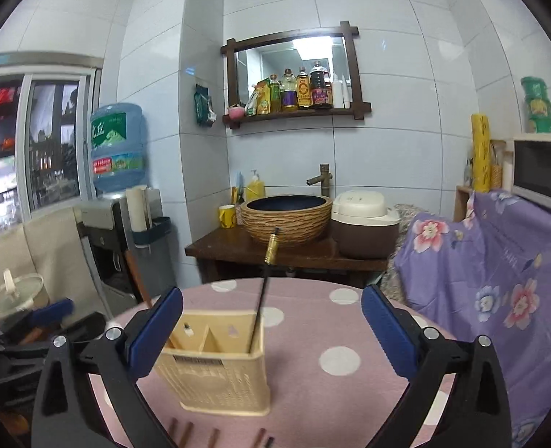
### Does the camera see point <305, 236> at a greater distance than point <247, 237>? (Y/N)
N

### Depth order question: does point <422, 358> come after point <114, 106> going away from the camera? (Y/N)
N

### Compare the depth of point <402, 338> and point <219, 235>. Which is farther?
point <219, 235>

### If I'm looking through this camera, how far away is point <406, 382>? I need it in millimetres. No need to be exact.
242 mm

